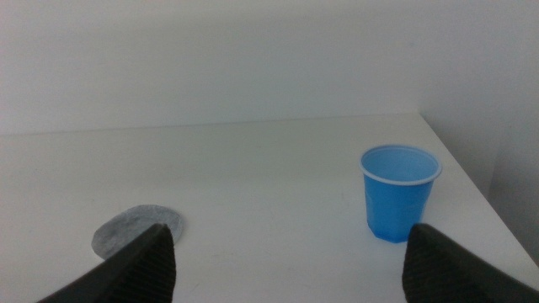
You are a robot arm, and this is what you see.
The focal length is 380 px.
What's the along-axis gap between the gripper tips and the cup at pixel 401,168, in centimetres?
24.1 centimetres
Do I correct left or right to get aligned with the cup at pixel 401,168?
right
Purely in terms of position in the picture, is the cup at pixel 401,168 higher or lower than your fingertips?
higher
